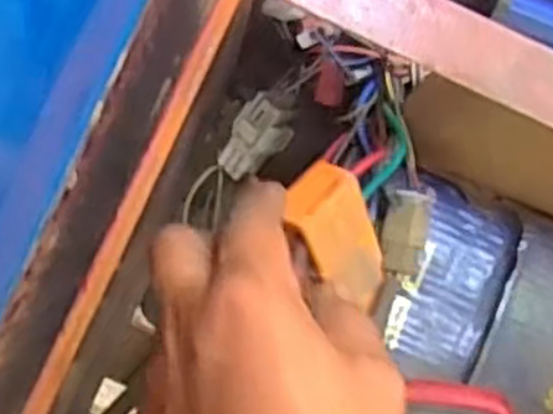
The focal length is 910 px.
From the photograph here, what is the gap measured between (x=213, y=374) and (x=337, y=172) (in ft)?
0.400

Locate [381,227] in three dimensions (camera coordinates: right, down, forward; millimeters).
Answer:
(47, 9, 407)

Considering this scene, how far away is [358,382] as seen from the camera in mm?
286

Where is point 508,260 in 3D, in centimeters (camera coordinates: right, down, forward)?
(11.0, 2.5, 43.2)

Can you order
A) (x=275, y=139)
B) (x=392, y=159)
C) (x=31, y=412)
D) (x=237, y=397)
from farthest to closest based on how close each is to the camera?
(x=275, y=139)
(x=392, y=159)
(x=31, y=412)
(x=237, y=397)

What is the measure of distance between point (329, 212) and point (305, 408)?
0.111 metres

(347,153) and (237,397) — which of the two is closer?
(237,397)

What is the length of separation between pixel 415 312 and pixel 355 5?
174mm

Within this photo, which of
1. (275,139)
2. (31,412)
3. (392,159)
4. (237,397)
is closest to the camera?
(237,397)

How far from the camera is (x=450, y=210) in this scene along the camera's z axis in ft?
1.447

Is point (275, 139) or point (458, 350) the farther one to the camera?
point (275, 139)

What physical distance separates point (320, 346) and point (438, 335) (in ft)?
0.526

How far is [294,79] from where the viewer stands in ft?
1.562

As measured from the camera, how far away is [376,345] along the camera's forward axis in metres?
0.310

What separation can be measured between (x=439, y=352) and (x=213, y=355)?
0.178 m

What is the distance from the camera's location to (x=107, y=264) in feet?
1.017

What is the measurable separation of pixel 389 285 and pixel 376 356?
103 millimetres

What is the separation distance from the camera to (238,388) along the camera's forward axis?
0.277m

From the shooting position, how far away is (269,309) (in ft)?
0.939

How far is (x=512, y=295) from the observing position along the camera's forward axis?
432mm

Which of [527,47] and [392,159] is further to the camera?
[392,159]

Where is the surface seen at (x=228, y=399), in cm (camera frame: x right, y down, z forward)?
(-1.5, 5.9, 27.7)

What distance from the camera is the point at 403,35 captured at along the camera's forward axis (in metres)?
0.317
